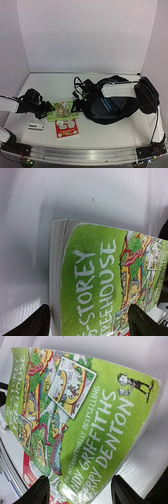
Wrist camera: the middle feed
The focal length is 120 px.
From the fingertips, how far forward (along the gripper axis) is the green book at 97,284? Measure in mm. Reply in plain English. Projected onto the approach axis, the distance from the fingertips to the green book at 97,284 comes to 9 millimetres.
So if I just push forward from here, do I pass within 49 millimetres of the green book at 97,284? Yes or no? Yes.
